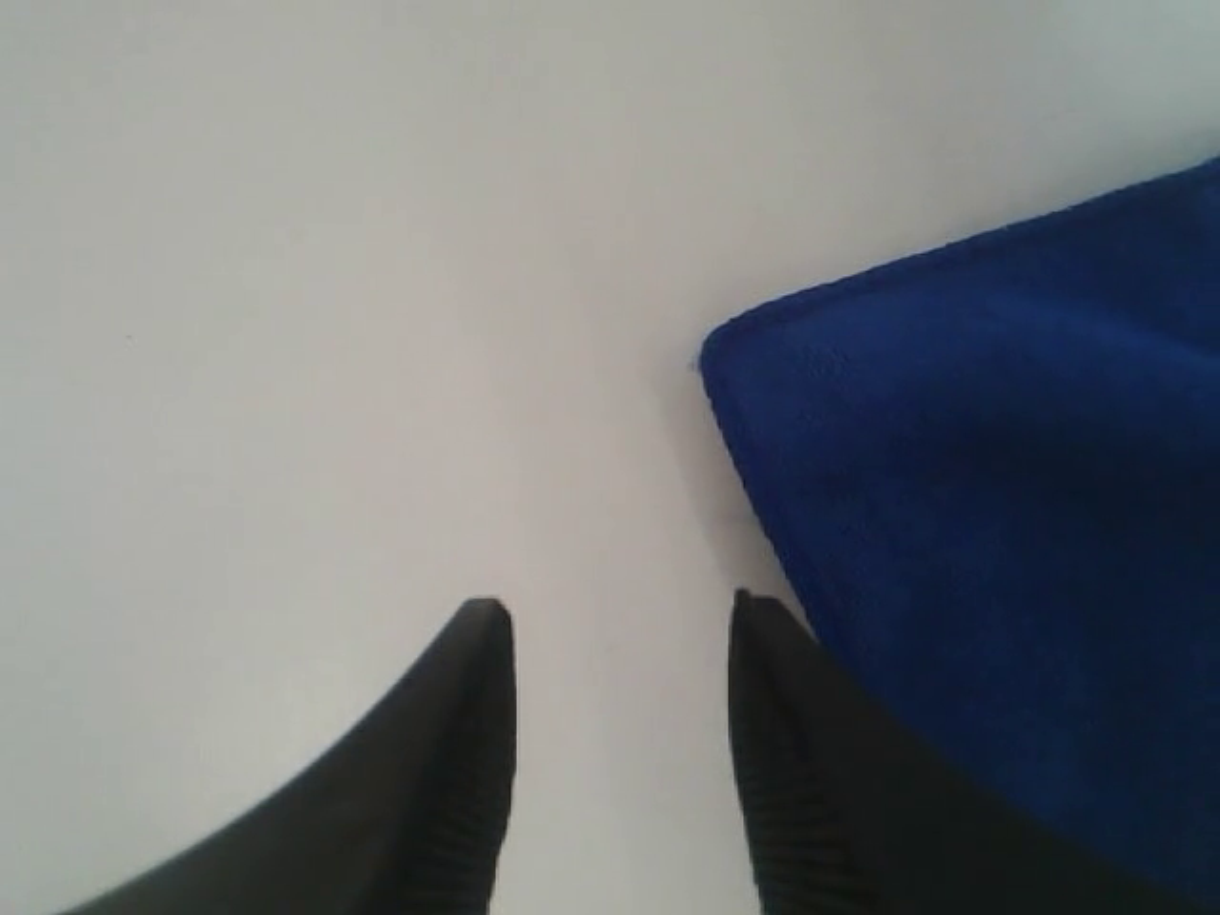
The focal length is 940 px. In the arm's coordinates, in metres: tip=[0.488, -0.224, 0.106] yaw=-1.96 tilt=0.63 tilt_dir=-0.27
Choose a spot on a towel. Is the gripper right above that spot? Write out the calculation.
Towel: pixel (1009, 477)
Going straight down, the gripper lands at: (646, 668)
Gap right in the image ≈ 0.076 m
Gap up in the image ≈ 0.040 m
Image right, in the arm's axes = (cos(yaw), sin(yaw)) = (cos(-1.96), sin(-1.96)) = (-0.379, -0.925)
Image up, in the arm's axes = (-sin(yaw), cos(yaw)) = (0.925, -0.379)
Move = gap right × image right + gap up × image up = 0.076 × (-0.379, -0.925) + 0.040 × (0.925, -0.379) = (0.008, -0.085) m
Goal = tip + move = (0.488, -0.224) + (0.008, -0.085) = (0.496, -0.309) m
Distance to move = √(0.008² + (-0.085)²) = 0.085 m
Lined up (within 0.02 m)? 0.085 ≥ 0.02, so no
